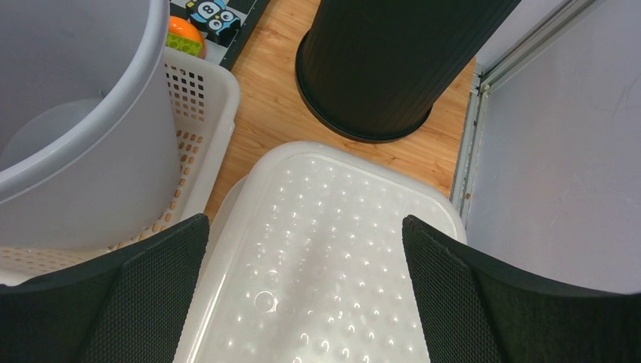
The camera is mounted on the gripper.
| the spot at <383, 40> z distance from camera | 13.2 inches |
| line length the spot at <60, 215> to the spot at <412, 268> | 8.2 inches |
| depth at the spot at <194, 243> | 5.3 inches |
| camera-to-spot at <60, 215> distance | 7.8 inches |
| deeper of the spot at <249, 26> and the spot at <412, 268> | The spot at <249, 26> |
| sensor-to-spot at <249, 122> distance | 18.4 inches |
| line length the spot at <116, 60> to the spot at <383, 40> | 11.3 inches |
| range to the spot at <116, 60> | 13.7 inches |
